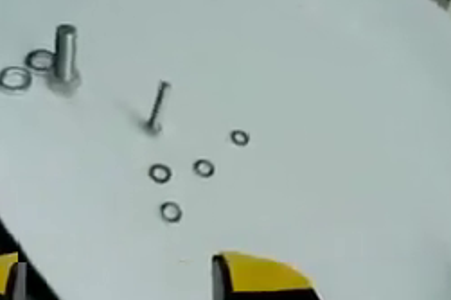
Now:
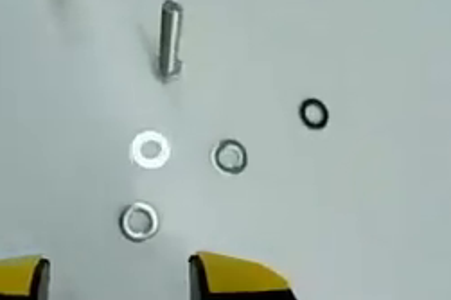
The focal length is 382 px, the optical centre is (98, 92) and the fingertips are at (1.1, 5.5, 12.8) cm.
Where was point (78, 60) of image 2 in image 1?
[94, 131]
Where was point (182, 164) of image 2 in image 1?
[178, 178]
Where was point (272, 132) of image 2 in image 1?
[221, 151]
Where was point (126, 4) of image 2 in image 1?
[114, 90]
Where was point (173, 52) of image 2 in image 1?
[159, 116]
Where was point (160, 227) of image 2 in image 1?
[181, 214]
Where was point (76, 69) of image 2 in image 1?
[95, 136]
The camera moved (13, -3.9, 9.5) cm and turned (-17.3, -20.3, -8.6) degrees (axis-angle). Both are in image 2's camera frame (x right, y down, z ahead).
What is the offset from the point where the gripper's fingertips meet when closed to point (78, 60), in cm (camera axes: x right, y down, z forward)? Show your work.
Same point in image 1: (94, 131)
Lens distortion: small
Corrected for the turn = (94, 131) rotated by (17.3, 20.3, 8.6) degrees = (239, 22)
Parallax in x = 239 − 78 = 161 px
Pixels from centre = 239 − 98 = 141 px
Depth = (focal length × move right − pixels from centre × move ahead) / parallax = (382 × 13 − 141 × 9.5) / 161 = (4966 − 1339.5) / 161 = 3626.5 / 161 = 22.5 cm
Right of the camera = (x − centre x) × depth / focal length = (78 − 98) × 22.5 / 382 = -1.2 cm
Down from the camera = (y − centre y) × depth / focal length = (60 − 92) × 22.5 / 382 = -1.9 cm
Offset = (right, down, depth) − fingertips = (-1.2, -1.9, 22.5) − (1.1, 5.5, 12.8) = (-2.3, -7.4, 9.7) cm
Would the fingertips close on that exact spot? no
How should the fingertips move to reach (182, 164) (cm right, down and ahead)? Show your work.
Same point in image 1: (178, 178)
Lens distortion: small
Corrected for the turn = (178, 178) rotated by (17.3, 20.3, 8.6) degrees = (326, 88)
Parallax in x = 326 − 182 = 144 px
Pixels from centre = 326 − 98 = 228 px
Depth = (focal length × move right − pixels from centre × move ahead) / parallax = (382 × 13 − 228 × 9.5) / 144 = (4966 − 2166) / 144 = 2800 / 144 = 19.4 cm
Right of the camera ≈ 4.4 cm
Down from the camera ≈ 3.8 cm
Offset = (right, down, depth) − fingertips = (4.4, 3.8, 19.4) − (1.1, 5.5, 12.8) = (3.3, -1.7, 6.6) cm
Would the fingertips close on that exact spot? no
